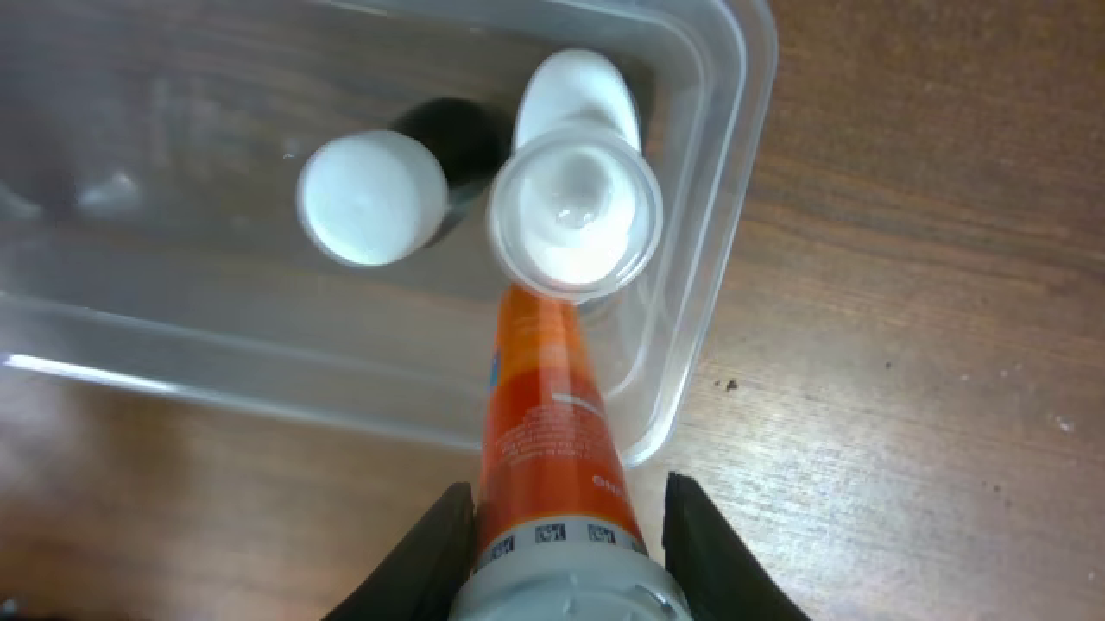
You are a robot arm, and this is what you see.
Which is the more distant of the glue stick seen at (565, 566) and the cap seen at (373, 188)?
Answer: the cap
Please estimate how far the glue stick seen at (565, 566) lies from the cap seen at (373, 188).
Answer: 4 inches
Does a 3 inches opening suffice to grasp the cap seen at (373, 188) across its width? Answer yes or no.
Answer: yes
